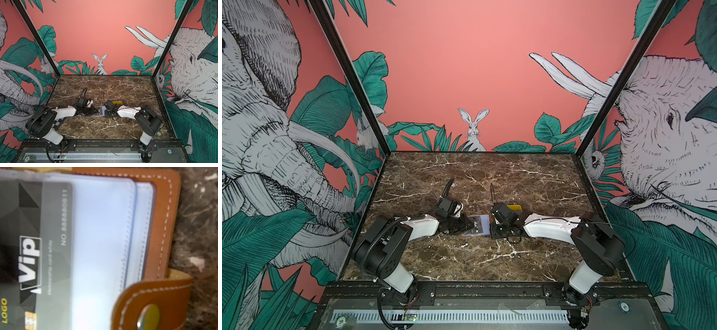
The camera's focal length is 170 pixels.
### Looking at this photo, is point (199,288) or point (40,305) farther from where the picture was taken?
point (40,305)

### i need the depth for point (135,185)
~81 mm

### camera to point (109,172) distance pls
~90 mm

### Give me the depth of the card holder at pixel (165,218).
~77 mm

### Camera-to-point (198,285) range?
~77 mm

